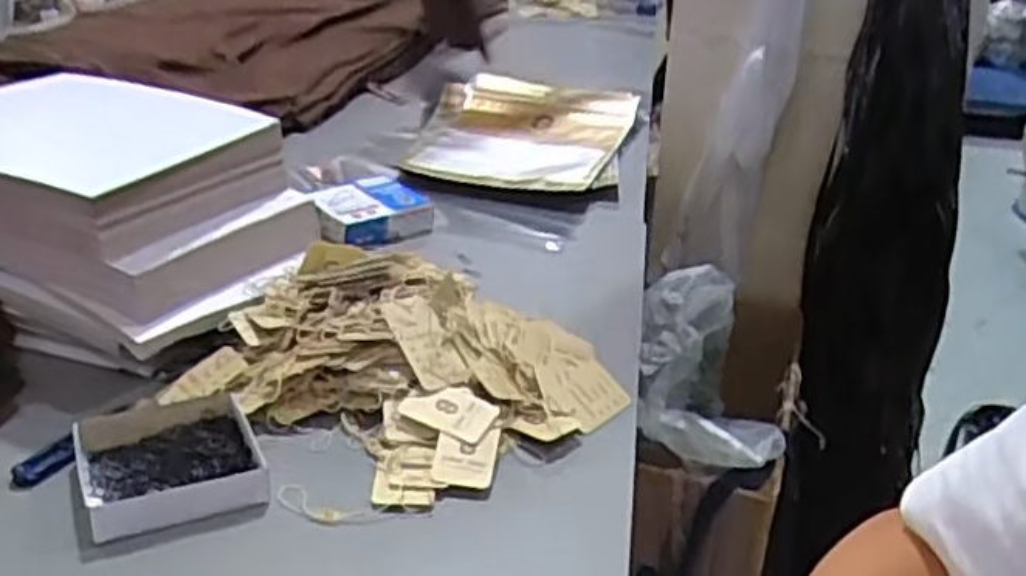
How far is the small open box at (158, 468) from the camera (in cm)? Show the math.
Edges: (78, 487), (259, 443)
True size ~ 12.0 cm
Apparent size = sqrt((259 - 78)**2 + (487 - 443)**2) = 186 px
Focal length ~ 960 px
Depth = focal length * true size / apparent size = 960 * 12.0 / 186 = 61.9 cm
